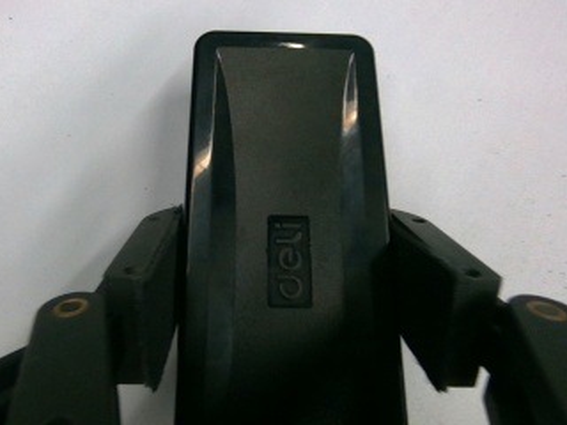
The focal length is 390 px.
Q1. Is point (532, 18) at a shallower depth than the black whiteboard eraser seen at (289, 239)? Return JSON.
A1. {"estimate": false}

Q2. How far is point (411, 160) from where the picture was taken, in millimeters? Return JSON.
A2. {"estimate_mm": 131}

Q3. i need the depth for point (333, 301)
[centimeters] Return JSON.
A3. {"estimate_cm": 7.9}

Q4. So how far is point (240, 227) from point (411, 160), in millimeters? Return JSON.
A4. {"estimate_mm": 75}

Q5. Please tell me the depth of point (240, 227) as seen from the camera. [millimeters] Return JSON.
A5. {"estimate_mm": 81}

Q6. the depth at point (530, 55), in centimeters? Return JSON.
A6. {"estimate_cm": 14.8}

